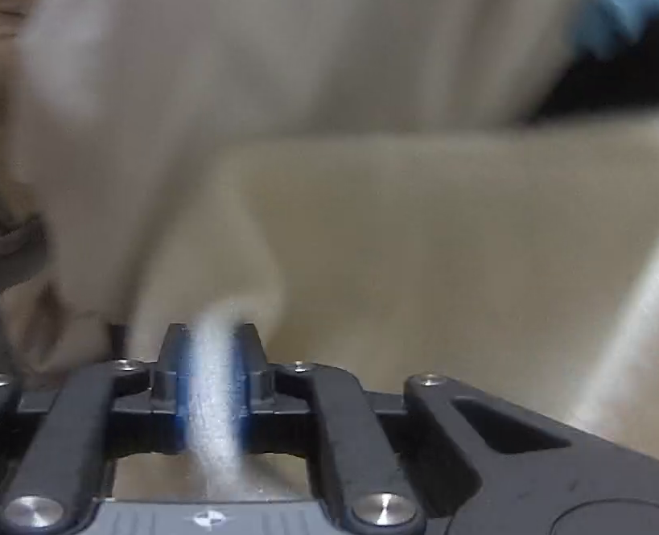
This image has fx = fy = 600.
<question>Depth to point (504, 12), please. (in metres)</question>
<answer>0.177 metres</answer>
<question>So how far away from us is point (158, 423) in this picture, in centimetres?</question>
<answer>9.2 centimetres</answer>
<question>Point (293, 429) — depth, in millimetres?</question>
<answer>95 millimetres</answer>
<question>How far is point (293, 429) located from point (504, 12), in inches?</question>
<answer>5.9 inches</answer>
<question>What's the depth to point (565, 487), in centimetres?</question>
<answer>6.5 centimetres</answer>
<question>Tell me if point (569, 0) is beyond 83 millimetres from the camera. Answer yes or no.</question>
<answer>yes</answer>
